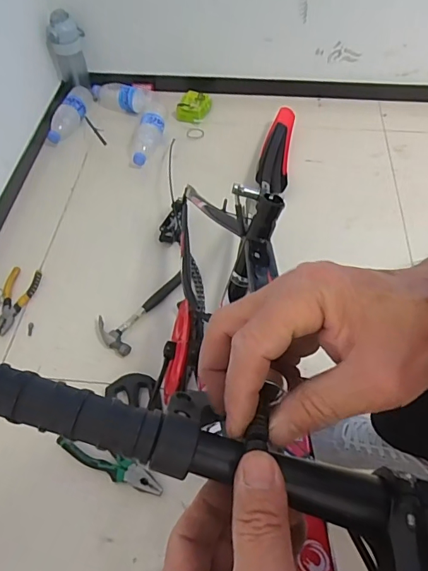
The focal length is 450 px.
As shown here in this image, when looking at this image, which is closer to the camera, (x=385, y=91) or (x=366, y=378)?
(x=366, y=378)

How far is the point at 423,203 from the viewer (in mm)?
1066

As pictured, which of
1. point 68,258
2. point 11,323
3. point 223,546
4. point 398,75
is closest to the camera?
point 223,546

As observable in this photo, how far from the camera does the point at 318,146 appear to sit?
3.780ft

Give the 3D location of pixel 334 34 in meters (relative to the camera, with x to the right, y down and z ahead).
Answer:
(0.299, -0.621, 1.120)

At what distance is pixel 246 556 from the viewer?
19.2 cm

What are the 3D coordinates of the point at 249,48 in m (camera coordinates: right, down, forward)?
(0.094, -0.624, 1.190)

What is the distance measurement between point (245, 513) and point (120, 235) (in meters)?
0.836

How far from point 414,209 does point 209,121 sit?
1.844 ft

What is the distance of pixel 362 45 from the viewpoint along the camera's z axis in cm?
114.2

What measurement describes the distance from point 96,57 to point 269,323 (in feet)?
4.352

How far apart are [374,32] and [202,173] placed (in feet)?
1.793

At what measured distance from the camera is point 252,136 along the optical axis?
1.207m

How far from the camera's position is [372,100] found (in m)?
1.262

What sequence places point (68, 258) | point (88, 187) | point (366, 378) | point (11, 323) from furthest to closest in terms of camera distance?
point (88, 187) > point (68, 258) > point (11, 323) > point (366, 378)

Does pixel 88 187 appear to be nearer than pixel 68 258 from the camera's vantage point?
No

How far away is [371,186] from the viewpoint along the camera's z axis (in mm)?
1087

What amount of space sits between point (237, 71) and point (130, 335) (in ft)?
2.745

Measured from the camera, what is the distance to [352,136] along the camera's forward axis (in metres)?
1.187

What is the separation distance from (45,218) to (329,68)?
0.832 m

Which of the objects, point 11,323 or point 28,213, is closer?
point 11,323

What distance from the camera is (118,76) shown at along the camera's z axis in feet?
4.036

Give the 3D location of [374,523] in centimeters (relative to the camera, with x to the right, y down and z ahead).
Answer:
(8.1, 12.0, 22.8)
